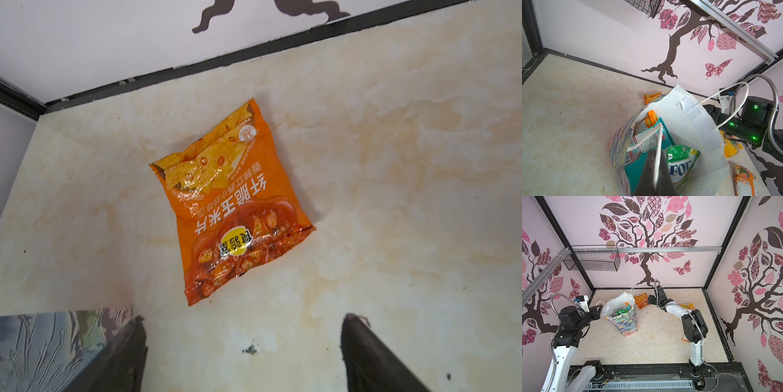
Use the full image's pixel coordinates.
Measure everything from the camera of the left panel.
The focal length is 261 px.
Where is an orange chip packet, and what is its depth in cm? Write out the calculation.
Position in the image: (230, 205)
Opposite edges: (189, 145), (257, 266)
Size in the image = sqrt((257 - 189)^2 + (266 - 145)^2) = 139 px
Actual size: about 13.7 cm
Depth = focal length * actual size / size in the image = 261 * 13.7 / 139 = 25.7 cm
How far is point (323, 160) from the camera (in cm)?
24.5
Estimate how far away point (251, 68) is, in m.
0.322
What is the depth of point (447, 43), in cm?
22.6
